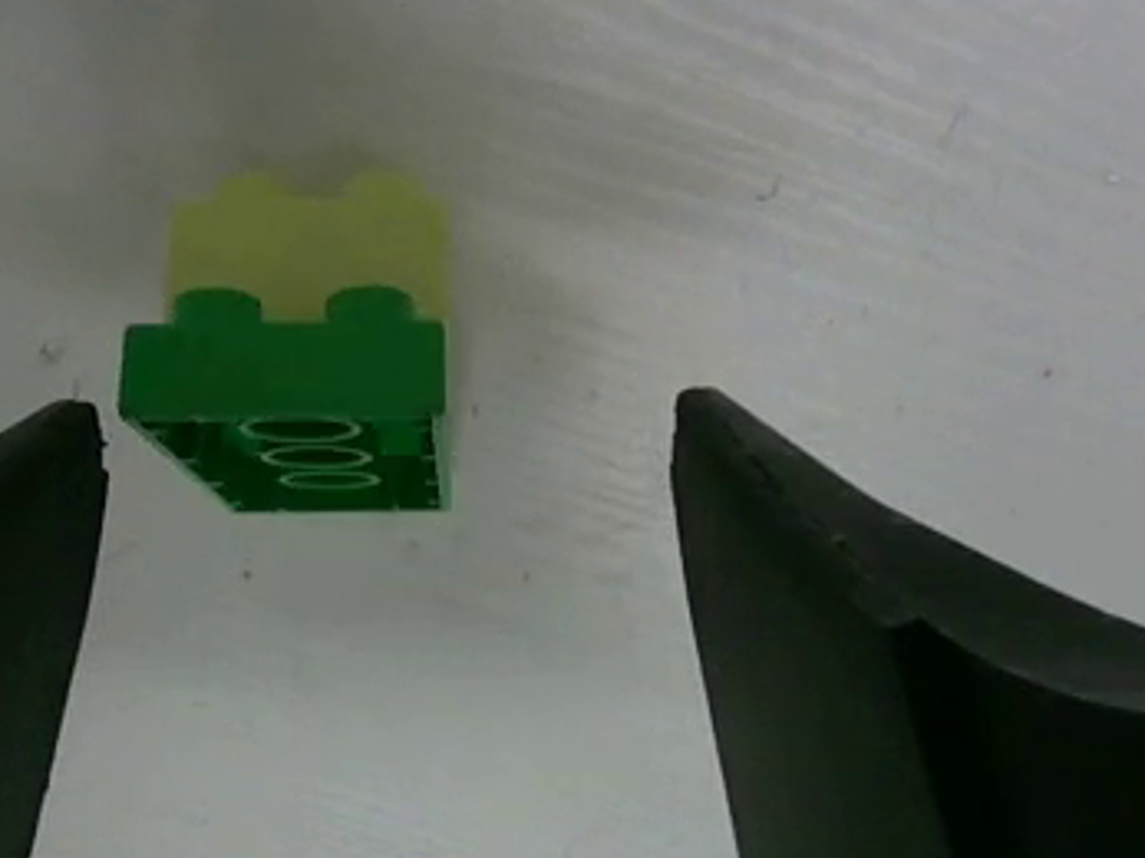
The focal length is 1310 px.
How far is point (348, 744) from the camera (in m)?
0.207
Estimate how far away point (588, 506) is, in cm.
19.1
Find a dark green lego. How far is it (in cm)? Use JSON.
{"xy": [298, 417], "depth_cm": 13.4}
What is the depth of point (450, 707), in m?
0.204
